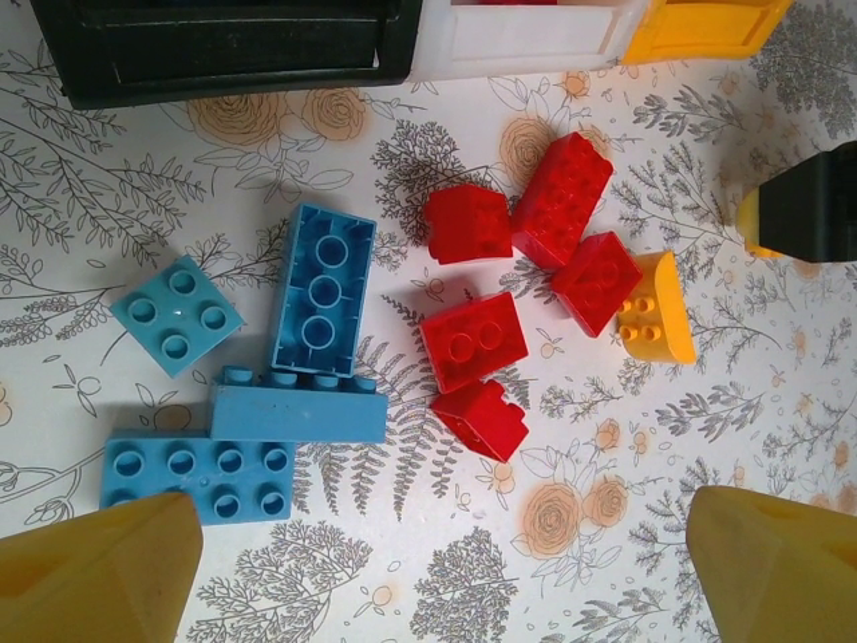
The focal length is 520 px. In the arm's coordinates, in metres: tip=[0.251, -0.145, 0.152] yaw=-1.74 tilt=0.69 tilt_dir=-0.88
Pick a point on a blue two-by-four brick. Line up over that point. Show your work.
Blue two-by-four brick: pixel (328, 244)
Where the gripper would land: (302, 432)
Error right in the picture ≈ 0.013 m
Error up in the picture ≈ 0.071 m
Picture right, in the arm's axes = (cos(yaw), sin(yaw)) = (cos(-1.74), sin(-1.74)) = (-0.168, -0.986)
Picture up, in the arm's axes = (-sin(yaw), cos(yaw)) = (0.986, -0.168)
Move = error right · picture right + error up · picture up = 0.013 · (-0.168, -0.986) + 0.071 · (0.986, -0.168) = (0.068, -0.025) m
Target = tip + move = (0.251, -0.145) + (0.068, -0.025) = (0.319, -0.170) m
Length of the move = √(0.068² + (-0.025)²) = 0.072 m
Already lined up (within 0.02 m)? 0.072 ≥ 0.02, so no
